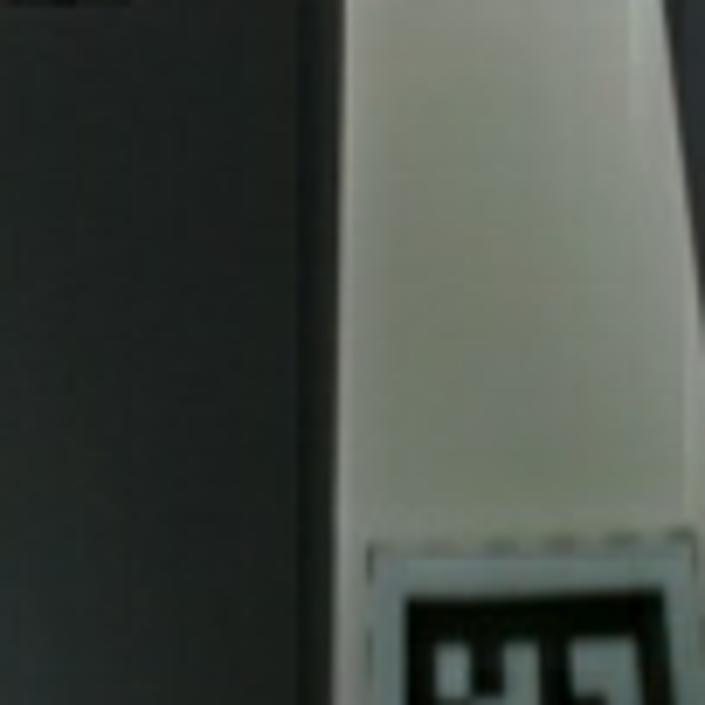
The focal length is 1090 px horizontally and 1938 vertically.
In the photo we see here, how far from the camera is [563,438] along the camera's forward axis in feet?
0.276

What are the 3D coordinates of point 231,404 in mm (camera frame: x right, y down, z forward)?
(-38, 9, 348)

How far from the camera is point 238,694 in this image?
15.68 inches

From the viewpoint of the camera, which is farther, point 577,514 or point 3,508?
point 3,508

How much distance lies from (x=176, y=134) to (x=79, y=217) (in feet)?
0.103

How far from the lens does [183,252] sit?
326 millimetres

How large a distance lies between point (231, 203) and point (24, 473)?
0.285ft

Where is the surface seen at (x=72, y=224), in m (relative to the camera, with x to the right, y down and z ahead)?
(-0.078, -0.020, 0.320)

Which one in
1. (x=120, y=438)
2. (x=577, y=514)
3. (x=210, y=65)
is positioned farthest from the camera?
(x=120, y=438)

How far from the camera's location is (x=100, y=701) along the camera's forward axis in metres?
0.394

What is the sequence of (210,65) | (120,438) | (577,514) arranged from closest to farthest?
(577,514) < (210,65) < (120,438)

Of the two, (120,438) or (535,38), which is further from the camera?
(120,438)

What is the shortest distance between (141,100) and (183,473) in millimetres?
79

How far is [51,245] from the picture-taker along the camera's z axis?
0.322 metres

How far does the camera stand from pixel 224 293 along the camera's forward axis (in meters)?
0.332

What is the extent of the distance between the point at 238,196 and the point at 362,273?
0.763 ft

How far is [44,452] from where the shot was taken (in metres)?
0.350

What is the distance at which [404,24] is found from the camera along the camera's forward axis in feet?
0.323

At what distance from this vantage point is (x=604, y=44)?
9.6 centimetres

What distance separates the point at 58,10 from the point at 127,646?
13.9 centimetres

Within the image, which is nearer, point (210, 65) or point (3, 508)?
point (210, 65)

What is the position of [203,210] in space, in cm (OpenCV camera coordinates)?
(-4.2, -2.3, 32.1)
